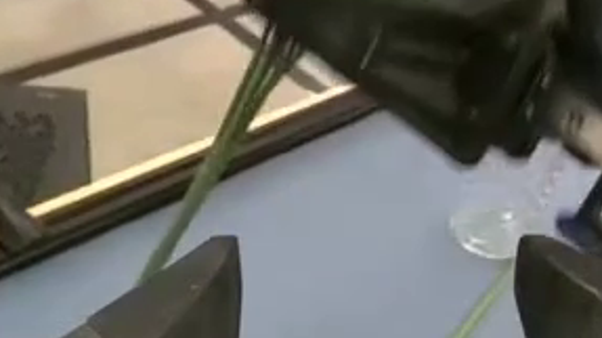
Compute the depth of the surface at (449, 173) in camera coordinates.
1: 22 inches
2: 3 inches
3: 6 inches
4: 12 inches
1
Which is at less depth: the surface at (59, 267) or the surface at (76, 34)?
1: the surface at (59, 267)
2: the surface at (76, 34)
1
I want to know how far the surface at (559, 55) is from the camera.
1: 4 inches
2: 8 inches
2
what depth is the surface at (502, 171) at
1: 18 inches
2: 12 inches
3: 28 inches
4: 8 inches
1
Guess how far the surface at (263, 194) is from the lens.
1: 5 inches
2: 10 inches
3: 3 inches
4: 20 inches
4
Find the depth of the surface at (34, 15).
1: 51 inches
2: 30 inches
3: 87 inches
4: 148 inches
3
distance from the surface at (59, 267) to the surface at (559, 55)?
1: 13 inches
2: 18 inches
1
